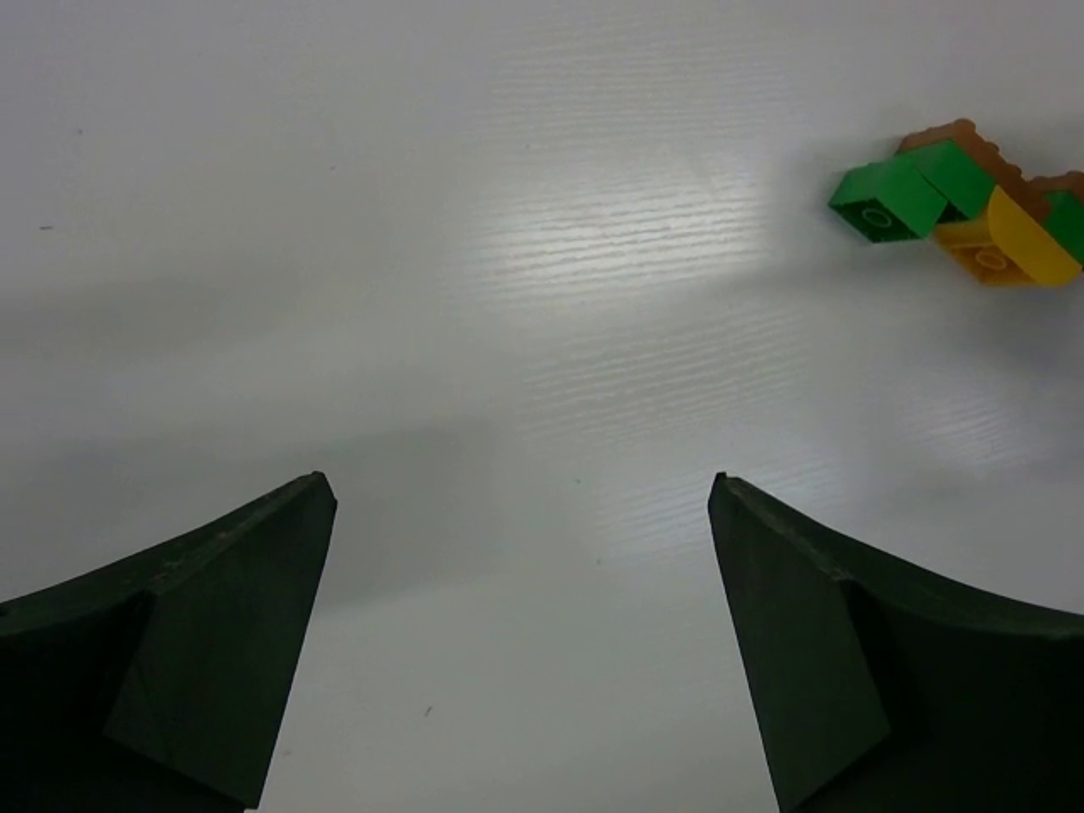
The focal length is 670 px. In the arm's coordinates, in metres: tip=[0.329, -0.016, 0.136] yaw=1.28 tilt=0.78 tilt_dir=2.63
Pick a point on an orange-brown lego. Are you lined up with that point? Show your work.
Orange-brown lego: at (961, 131)
Spot straight below the gripper: (464, 417)
Offset right in the picture ~ 0.213 m
Offset up in the picture ~ 0.119 m
Picture right, in the arm's axes = (cos(yaw), sin(yaw)) = (cos(1.28), sin(1.28)) = (0.287, 0.958)
Picture up, in the arm's axes = (-sin(yaw), cos(yaw)) = (-0.958, 0.287)
Move = offset right * picture right + offset up * picture up = 0.213 * (0.287, 0.958) + 0.119 * (-0.958, 0.287) = (-0.053, 0.238) m
New position = tip + move = (0.329, -0.016) + (-0.053, 0.238) = (0.276, 0.222) m
Distance to move = sqrt((-0.053)**2 + 0.238**2) = 0.244 m
Lined up (within 0.02 m)? 0.244 >= 0.02, so no
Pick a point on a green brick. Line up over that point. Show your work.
Green brick: at (886, 199)
Spot straight below the gripper: (464, 417)
Offset right in the picture ~ 0.174 m
Offset up in the picture ~ 0.089 m
Picture right, in the arm's axes = (cos(yaw), sin(yaw)) = (cos(1.28), sin(1.28)) = (0.287, 0.958)
Picture up, in the arm's axes = (-sin(yaw), cos(yaw)) = (-0.958, 0.287)
Move = offset right * picture right + offset up * picture up = 0.174 * (0.287, 0.958) + 0.089 * (-0.958, 0.287) = (-0.035, 0.192) m
New position = tip + move = (0.329, -0.016) + (-0.035, 0.192) = (0.294, 0.176) m
Distance to move = sqrt((-0.035)**2 + 0.192**2) = 0.195 m
Lined up already (within 0.02 m)? 0.195 >= 0.02, so no
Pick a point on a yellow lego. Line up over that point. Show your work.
Yellow lego: at (1003, 246)
Spot straight below the gripper: (464, 417)
Offset right in the picture ~ 0.234 m
Offset up in the picture ~ 0.071 m
Picture right, in the arm's axes = (cos(yaw), sin(yaw)) = (cos(1.28), sin(1.28)) = (0.287, 0.958)
Picture up, in the arm's axes = (-sin(yaw), cos(yaw)) = (-0.958, 0.287)
Move = offset right * picture right + offset up * picture up = 0.234 * (0.287, 0.958) + 0.071 * (-0.958, 0.287) = (-0.001, 0.245) m
New position = tip + move = (0.329, -0.016) + (-0.001, 0.245) = (0.328, 0.229) m
Distance to move = sqrt((-0.001)**2 + 0.245**2) = 0.245 m
Lined up already (within 0.02 m)? 0.245 >= 0.02, so no
